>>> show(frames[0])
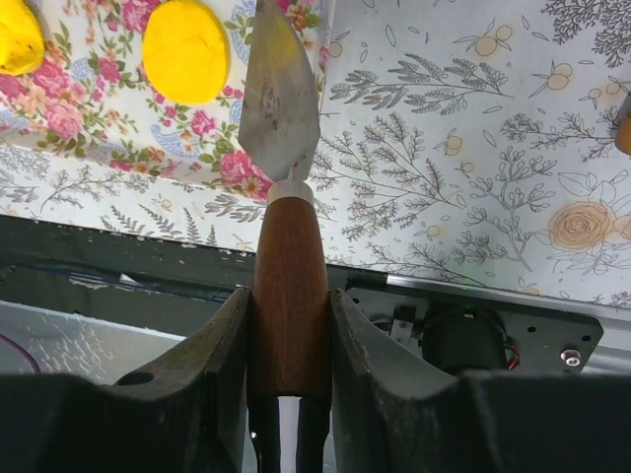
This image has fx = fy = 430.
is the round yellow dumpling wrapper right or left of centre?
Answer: left
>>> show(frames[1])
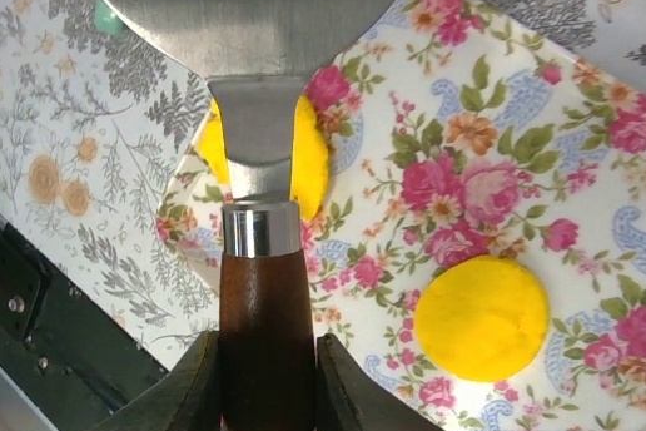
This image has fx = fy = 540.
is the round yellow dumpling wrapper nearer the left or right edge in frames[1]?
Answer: right
